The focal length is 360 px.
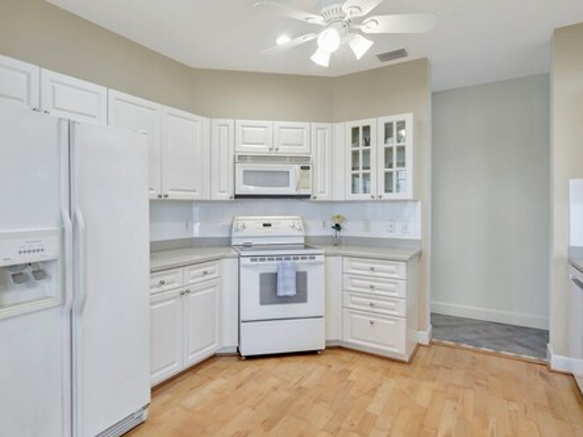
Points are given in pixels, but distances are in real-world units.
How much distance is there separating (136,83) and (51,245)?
1.94 metres

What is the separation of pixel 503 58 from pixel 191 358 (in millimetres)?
4029

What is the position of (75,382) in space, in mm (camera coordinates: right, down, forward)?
(-1136, 860, 1742)

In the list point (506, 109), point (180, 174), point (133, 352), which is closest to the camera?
point (133, 352)

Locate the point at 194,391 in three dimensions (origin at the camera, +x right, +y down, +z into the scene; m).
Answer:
(-0.75, 1.30, 2.62)

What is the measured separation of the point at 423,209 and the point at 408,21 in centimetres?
204

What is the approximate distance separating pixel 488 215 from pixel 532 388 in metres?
2.14

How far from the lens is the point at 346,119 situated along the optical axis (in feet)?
13.3

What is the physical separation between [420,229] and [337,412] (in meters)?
2.04

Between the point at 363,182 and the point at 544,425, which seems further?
the point at 363,182

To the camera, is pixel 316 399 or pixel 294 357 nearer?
pixel 316 399

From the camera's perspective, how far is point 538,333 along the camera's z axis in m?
4.21

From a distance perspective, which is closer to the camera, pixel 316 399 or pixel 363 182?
pixel 316 399

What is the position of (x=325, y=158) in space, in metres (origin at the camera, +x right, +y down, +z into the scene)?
(0.33, -0.63, 3.88)

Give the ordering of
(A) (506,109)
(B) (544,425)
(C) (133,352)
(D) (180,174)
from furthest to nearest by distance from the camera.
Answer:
(A) (506,109)
(D) (180,174)
(B) (544,425)
(C) (133,352)

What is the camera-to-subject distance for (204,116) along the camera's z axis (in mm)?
3685

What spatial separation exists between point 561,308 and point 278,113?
10.1 ft

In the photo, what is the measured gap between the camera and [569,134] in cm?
323

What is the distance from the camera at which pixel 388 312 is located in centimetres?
331

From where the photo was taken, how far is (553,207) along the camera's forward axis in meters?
3.30

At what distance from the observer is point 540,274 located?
4341 millimetres

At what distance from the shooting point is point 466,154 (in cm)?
467

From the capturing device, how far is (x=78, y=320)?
175 centimetres
